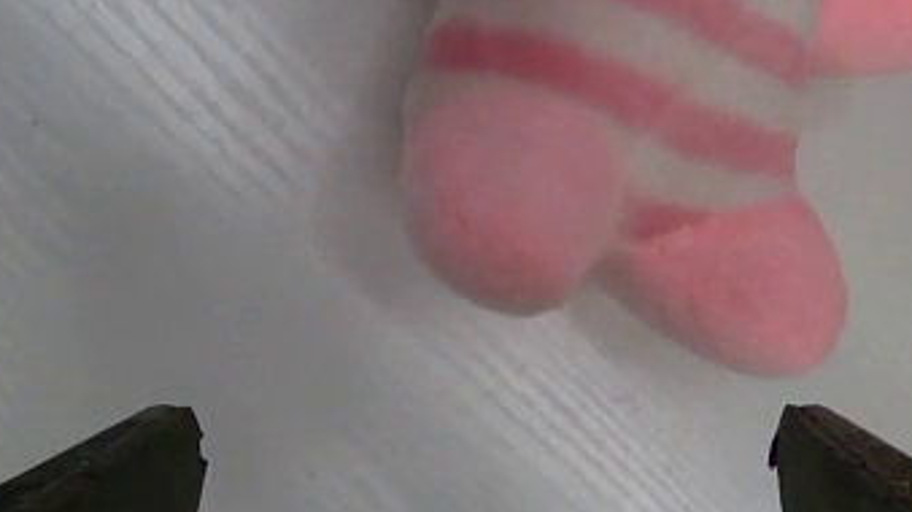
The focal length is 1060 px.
Operator: Is the pink striped toy right of the gripper or left of it? Use a full sentence.
Robot: To bring the tool in line with the pink striped toy, nudge it right.
Operator: Distance the end effector must still advance to draw even with the pink striped toy? In cm, please. Use a full sentence.
Robot: Along the tool axis, the pink striped toy sits beyond the tool tip by 7.1 cm.
